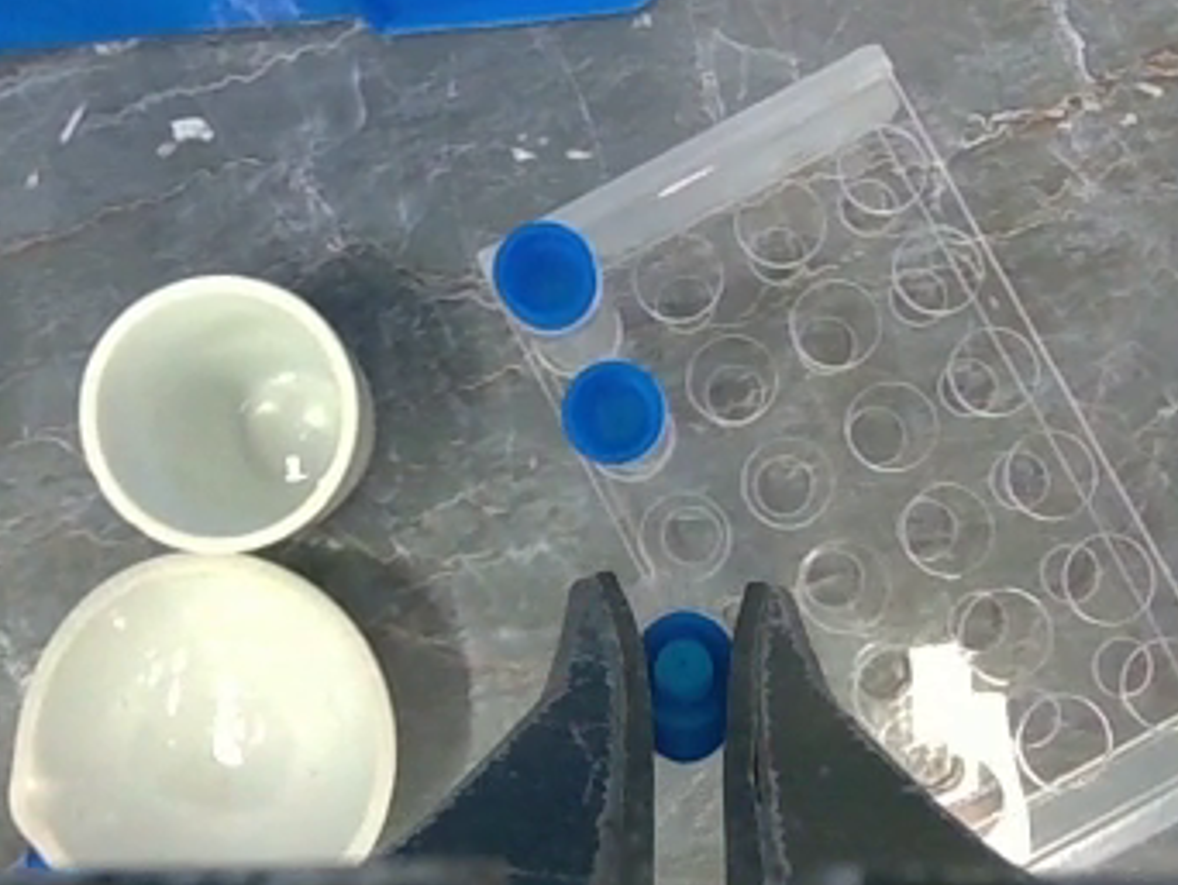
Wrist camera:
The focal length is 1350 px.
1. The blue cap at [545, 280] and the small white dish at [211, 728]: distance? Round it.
About 0.12 metres
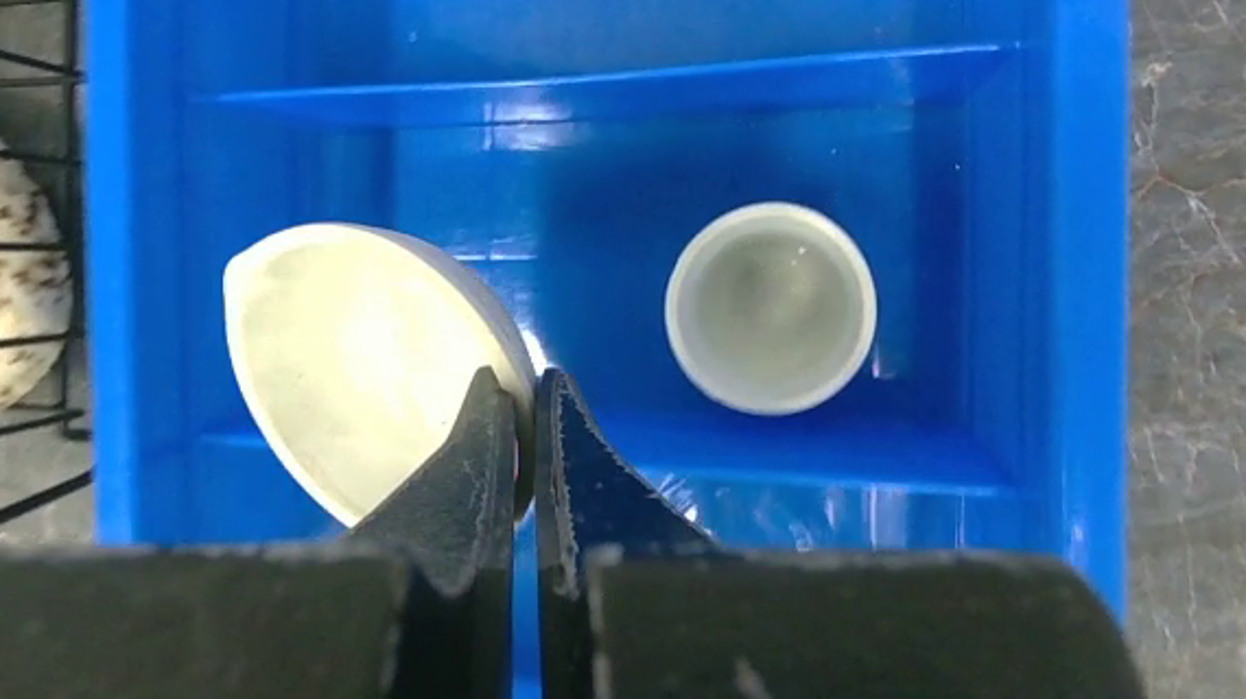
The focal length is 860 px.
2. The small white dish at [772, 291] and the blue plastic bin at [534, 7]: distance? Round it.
About 0.10 metres
